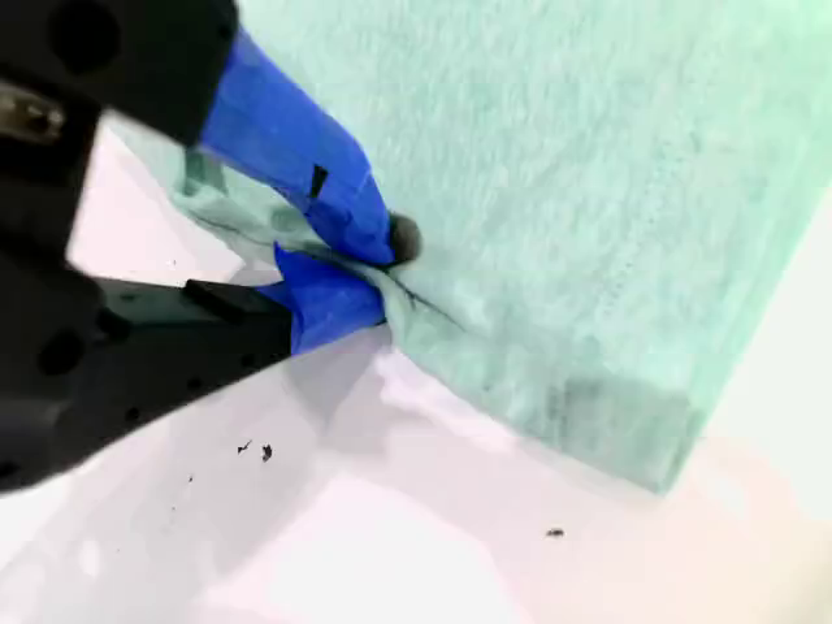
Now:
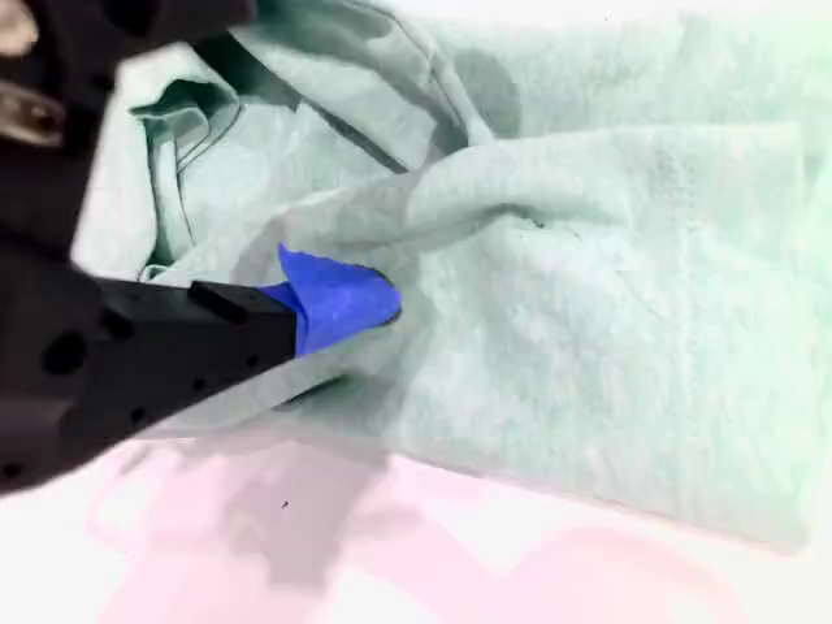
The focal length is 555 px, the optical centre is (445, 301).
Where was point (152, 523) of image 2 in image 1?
[162, 269]
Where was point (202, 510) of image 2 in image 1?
[215, 257]
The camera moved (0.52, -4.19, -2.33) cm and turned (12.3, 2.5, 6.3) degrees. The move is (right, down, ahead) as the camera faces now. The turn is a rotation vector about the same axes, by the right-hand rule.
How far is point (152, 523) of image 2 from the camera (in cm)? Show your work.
Same point in image 1: (162, 269)
Lens distortion: too large to triangulate
Depth ≈ 17.3 cm
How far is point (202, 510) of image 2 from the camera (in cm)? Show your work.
Same point in image 1: (215, 257)
Lens distortion: too large to triangulate
Depth ≈ 16.8 cm
